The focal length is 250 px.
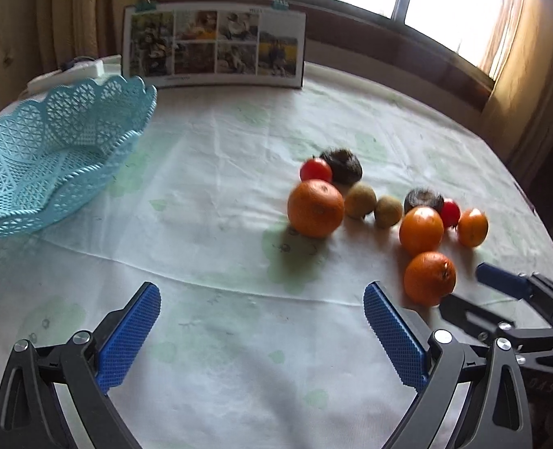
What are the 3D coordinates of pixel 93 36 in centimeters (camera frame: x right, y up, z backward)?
(-51.7, 54.0, -41.6)

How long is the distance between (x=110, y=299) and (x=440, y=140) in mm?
529

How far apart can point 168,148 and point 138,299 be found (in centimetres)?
16.3

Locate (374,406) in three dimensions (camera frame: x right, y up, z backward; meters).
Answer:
(0.055, -0.099, -0.103)

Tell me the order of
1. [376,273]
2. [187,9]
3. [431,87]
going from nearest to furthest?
[376,273] < [187,9] < [431,87]

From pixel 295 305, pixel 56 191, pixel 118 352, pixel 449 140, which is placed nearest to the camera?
pixel 118 352

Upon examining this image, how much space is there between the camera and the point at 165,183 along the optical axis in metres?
0.180

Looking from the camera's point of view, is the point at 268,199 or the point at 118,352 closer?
the point at 118,352

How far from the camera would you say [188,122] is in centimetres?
24.5

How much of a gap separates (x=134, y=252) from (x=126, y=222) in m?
0.026

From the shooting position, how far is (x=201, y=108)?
272 millimetres

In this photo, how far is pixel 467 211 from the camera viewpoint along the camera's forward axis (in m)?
0.200

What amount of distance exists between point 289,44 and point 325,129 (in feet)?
0.601

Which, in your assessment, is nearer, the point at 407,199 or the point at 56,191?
the point at 56,191

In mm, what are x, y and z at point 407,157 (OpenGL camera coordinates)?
(175, 87, -292)

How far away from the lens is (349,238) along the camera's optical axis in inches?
7.06

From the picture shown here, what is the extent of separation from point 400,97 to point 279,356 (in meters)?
0.553

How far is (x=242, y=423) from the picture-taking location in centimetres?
9.1

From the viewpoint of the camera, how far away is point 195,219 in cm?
16.4

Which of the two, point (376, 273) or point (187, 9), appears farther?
point (187, 9)

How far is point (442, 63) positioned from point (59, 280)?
3.455 feet

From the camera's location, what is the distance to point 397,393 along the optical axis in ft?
0.356

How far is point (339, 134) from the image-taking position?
0.945 feet
